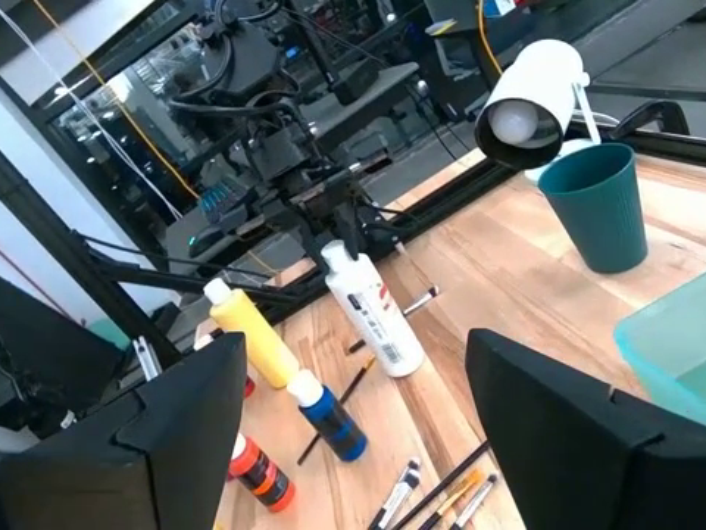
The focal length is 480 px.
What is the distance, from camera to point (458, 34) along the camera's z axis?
268.4cm

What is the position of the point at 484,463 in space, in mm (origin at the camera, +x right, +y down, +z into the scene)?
(104, 158, 386)

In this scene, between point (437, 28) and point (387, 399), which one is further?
point (437, 28)

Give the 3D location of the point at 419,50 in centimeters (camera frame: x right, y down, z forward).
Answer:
(48.3, -156.5, 350.1)

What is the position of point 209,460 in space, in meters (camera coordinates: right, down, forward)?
(-0.024, 0.033, 0.078)

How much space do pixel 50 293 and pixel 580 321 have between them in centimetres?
365.9

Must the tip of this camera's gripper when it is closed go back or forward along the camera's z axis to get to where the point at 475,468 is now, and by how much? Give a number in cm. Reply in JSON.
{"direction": "forward", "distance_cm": 27.8}

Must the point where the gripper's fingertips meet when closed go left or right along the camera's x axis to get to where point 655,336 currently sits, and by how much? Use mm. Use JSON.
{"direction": "right", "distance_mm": 210}

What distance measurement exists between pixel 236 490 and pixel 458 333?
296 millimetres

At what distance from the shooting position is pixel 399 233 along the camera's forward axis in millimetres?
766

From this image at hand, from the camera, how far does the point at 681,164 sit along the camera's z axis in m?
0.567

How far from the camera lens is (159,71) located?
3411 mm

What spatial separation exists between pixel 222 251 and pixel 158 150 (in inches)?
109.98

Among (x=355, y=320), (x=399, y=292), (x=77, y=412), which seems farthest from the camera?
(x=77, y=412)

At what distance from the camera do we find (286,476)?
48.6 centimetres

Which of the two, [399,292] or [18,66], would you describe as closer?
[399,292]

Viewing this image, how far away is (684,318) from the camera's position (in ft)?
1.140

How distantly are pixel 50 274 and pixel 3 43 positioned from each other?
164.1cm

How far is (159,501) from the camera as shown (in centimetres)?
5.9

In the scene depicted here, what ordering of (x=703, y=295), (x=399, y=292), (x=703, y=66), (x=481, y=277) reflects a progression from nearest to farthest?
(x=703, y=295), (x=481, y=277), (x=399, y=292), (x=703, y=66)

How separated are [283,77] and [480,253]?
0.341 m

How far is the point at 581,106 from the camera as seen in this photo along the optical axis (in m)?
0.630

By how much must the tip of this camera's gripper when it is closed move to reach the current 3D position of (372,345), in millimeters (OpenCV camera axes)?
(17, 65, 391)

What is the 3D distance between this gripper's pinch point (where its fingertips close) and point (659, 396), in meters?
0.316

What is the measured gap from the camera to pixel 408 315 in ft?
1.982

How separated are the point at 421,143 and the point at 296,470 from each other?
3.495 meters
